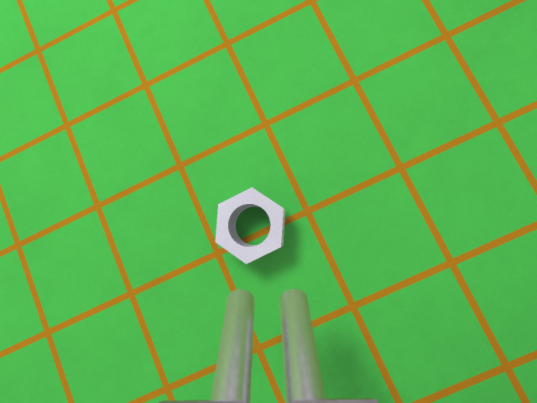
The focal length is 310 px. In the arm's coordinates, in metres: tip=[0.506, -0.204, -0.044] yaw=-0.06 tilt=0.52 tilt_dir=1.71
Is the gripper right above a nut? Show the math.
Nut: at (229, 225)
Spot straight below the gripper: (276, 280)
Error right in the image: about -0.022 m
Error up in the image: about 0.029 m
Image right, in the arm's axes = (cos(yaw), sin(yaw)) = (cos(-0.06), sin(-0.06)) = (0.998, -0.060)
Image up, in the arm's axes = (-sin(yaw), cos(yaw)) = (0.060, 0.998)
Move = error right * image right + error up * image up = -0.022 * (0.998, -0.060) + 0.029 * (0.060, 0.998) = (-0.020, 0.030) m
New position = tip + move = (0.506, -0.204) + (-0.020, 0.030) = (0.486, -0.174) m
Distance to move = sqrt((-0.020)^2 + 0.030^2) = 0.036 m
Lined up (within 0.02 m)? 0.036 >= 0.02, so no
